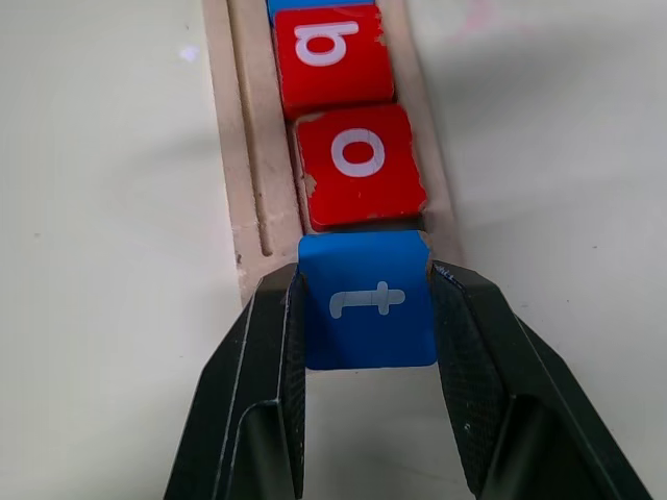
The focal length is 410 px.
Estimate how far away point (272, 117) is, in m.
0.125
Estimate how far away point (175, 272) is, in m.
0.121
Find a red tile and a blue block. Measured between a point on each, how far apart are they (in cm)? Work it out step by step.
Red tile: pixel (360, 169), depth ≈ 11.3 cm
Blue block: pixel (376, 325), depth ≈ 9.4 cm
Offset across the image ≈ 3.9 cm
Depth offset = 11.3 - 9.4 = 1.9 cm
Straight-line distance = sqrt(offset across the image^2 + depth offset^2) = sqrt(3.9^2 + 1.9^2) = 4.3 cm
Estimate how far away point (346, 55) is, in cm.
11.9
